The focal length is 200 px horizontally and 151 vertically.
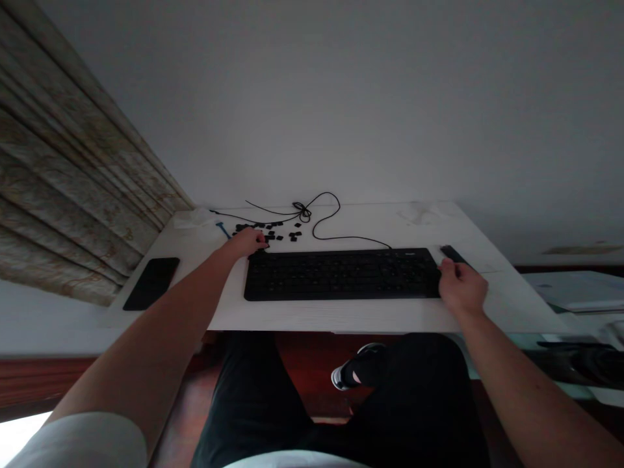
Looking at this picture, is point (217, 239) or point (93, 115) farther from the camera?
point (217, 239)

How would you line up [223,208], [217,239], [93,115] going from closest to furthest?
[93,115] → [217,239] → [223,208]

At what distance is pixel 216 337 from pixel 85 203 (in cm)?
95.8

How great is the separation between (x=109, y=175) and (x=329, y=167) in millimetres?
530

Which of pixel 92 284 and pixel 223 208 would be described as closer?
pixel 92 284

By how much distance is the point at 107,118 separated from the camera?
0.341 metres

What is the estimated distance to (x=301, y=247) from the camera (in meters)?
0.515

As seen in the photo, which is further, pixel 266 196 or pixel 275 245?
pixel 266 196

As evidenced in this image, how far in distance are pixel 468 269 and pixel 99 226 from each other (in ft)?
2.382

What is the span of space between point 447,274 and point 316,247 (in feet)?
0.889

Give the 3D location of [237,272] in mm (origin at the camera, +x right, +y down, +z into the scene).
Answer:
(-179, 121, 466)

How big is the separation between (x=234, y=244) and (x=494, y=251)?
584mm

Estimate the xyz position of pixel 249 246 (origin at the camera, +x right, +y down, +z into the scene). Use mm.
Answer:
(-143, 37, 448)

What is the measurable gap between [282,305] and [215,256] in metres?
0.182

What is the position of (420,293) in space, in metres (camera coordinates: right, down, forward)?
(0.213, 0.158, 0.431)

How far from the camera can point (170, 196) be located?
1.812ft

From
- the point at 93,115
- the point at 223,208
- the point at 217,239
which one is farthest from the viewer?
the point at 223,208

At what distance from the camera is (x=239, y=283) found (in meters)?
0.440

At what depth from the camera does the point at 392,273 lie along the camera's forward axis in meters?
0.459

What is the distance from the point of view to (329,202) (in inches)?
23.87

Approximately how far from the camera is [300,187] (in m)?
0.617

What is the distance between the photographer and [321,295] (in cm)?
42.0

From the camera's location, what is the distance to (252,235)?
1.521ft
